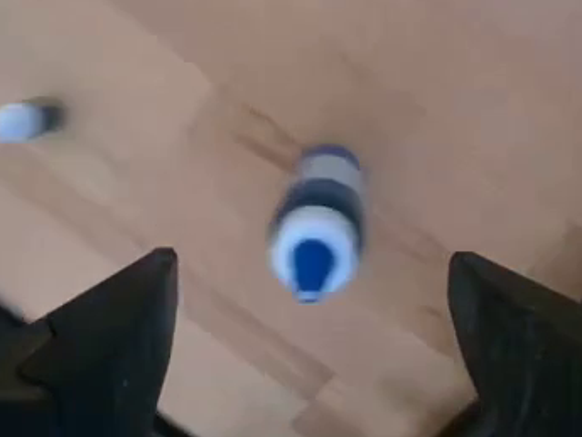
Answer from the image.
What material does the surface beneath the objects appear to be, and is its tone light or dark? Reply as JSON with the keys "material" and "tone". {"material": "wood", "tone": "light"}
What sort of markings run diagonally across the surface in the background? Darker brown streaks and bands, like wood grain or planks, run diagonally across it.
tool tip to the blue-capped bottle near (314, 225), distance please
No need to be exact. about 7 cm
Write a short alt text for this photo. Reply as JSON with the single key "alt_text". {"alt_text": "Blurry view from above of a blue-and-white bottle between two dark gripper fingers, with a smaller white and dark object off to the left on a wooden surface."}
